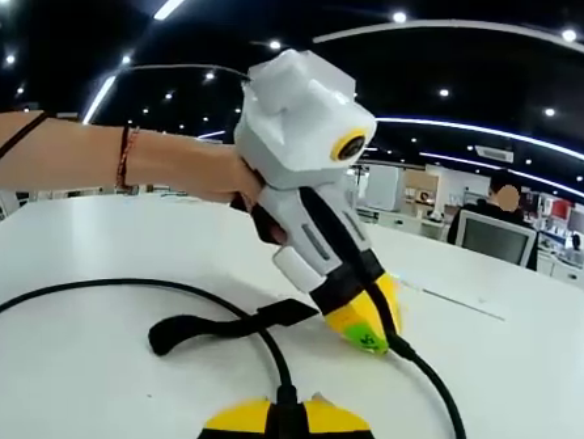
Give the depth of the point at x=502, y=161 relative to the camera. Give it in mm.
4805 mm

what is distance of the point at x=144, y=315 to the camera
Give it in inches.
7.1 in

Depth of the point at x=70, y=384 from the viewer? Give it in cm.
9.0 cm

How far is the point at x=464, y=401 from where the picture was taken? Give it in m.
0.114 m

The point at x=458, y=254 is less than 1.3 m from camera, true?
Yes

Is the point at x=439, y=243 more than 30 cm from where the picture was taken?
Yes

